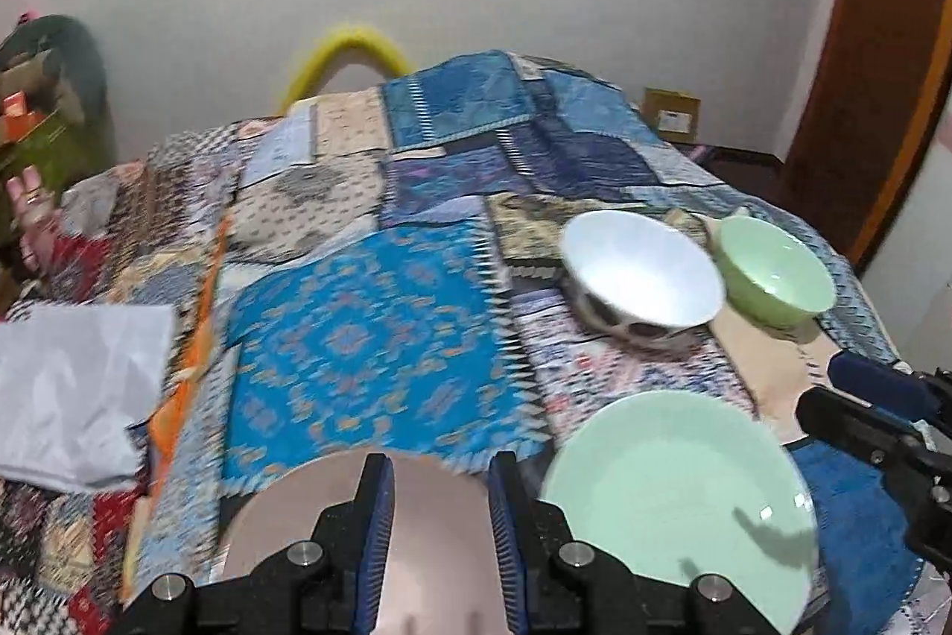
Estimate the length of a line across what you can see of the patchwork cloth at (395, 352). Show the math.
True size: about 21.9 cm
Endpoints: (238, 367), (517, 341)
Size in the image = sqrt((517 - 238)^2 + (367 - 341)^2) = 280 px
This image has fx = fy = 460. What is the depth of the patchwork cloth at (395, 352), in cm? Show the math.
Distance = focal length * true size / size in the image = 460 * 21.9 / 280 = 36.0 cm
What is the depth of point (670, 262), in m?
0.377
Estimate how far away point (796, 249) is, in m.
0.387
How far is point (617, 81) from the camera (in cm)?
149.5
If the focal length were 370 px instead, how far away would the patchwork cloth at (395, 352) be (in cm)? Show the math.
Distance = focal length * true size / size in the image = 370 * 21.9 / 280 = 28.9 cm
